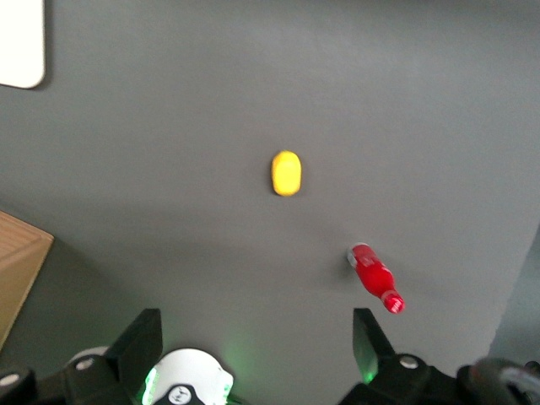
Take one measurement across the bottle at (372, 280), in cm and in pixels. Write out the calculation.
Real size ≈ 4.9 cm
Edges: (364, 287), (389, 270)
Apparent size = √((389 − 364)² + (287 − 270)²) = 30 px
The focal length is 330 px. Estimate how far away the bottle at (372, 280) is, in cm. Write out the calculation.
Distance from the camera = focal length × real size ÷ apparent size = 330 × 4.9 ÷ 30 = 53.9 cm
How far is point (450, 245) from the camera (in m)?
0.672
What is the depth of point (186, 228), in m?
0.623
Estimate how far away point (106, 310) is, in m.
0.657
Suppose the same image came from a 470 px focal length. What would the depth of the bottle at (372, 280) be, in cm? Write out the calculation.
Distance from the camera = focal length × real size ÷ apparent size = 470 × 4.9 ÷ 30 = 76.8 cm
